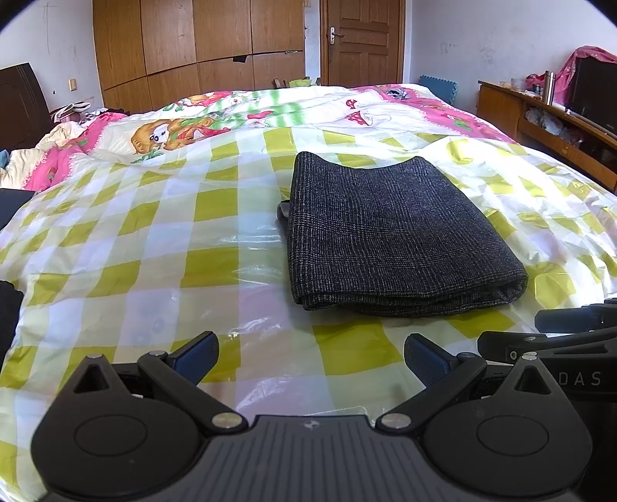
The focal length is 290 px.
> What's the depth of the bed at x=162, y=247 in this frame? Answer in m. Tell me briefly.
Roughly 0.285 m from the viewpoint.
> What's the depth of the spot at pixel x=407, y=53 in this frame? Answer in m. Tell me briefly.
Roughly 2.278 m from the viewpoint.
> What's the depth of the spot at pixel x=405, y=101 in this frame? Answer in m. Tell me briefly.
Roughly 1.016 m from the viewpoint.
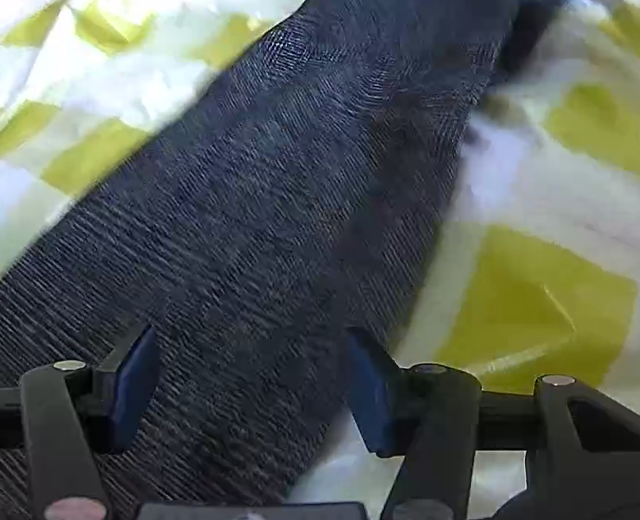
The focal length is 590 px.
> What's the depth of the spot at pixel x=480, y=321 in this frame? Answer in m. Tell me briefly.
Roughly 0.188 m from the viewpoint.
> What's the depth of the yellow-and-white checked cover at x=639, y=142 in this frame? Answer in m. Tell me briefly.
Roughly 0.222 m from the viewpoint.
> What's the depth of the spot at pixel x=64, y=426 in this frame? Answer in m. Tell me briefly.
Roughly 0.078 m from the viewpoint.
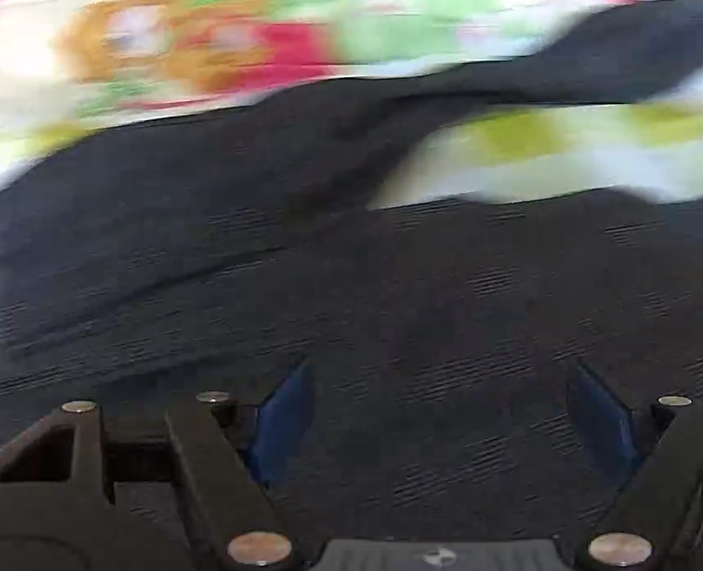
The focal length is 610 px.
> What's the depth of the spot at pixel x=205, y=343 in this frame? Answer in m. Tell me briefly.
Roughly 0.225 m from the viewpoint.
> What's the depth of the spot at pixel x=234, y=99 in this frame? Answer in m. Tell me briefly.
Roughly 0.485 m from the viewpoint.
> What's the depth of the spot at pixel x=515, y=133 in this frame? Answer in m. Tell me briefly.
Roughly 0.365 m from the viewpoint.
